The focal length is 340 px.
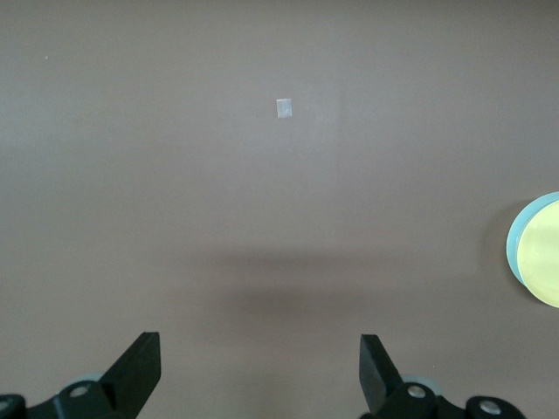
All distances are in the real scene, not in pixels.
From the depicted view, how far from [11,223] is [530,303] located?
0.938 m

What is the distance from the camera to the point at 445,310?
0.589m

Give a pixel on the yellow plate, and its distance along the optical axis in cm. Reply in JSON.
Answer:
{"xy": [546, 261], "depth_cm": 54.0}

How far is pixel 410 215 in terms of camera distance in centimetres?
57.2

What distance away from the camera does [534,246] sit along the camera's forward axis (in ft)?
1.767

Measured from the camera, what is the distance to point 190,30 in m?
0.552

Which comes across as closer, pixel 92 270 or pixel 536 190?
pixel 536 190

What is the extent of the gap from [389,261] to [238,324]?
0.960 feet

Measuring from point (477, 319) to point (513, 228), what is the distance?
170mm

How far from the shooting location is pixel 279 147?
570mm

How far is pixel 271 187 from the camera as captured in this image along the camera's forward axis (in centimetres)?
58.0

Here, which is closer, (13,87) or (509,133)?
(509,133)

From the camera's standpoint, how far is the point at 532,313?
580mm

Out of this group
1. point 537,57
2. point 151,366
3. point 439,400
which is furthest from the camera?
point 537,57

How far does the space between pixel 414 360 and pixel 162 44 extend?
69.9 centimetres

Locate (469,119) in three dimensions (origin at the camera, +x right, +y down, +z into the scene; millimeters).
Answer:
(304, -153, 545)

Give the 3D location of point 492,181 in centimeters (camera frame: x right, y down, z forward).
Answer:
(34.8, -5.3, 55.7)

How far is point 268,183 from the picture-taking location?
579 millimetres
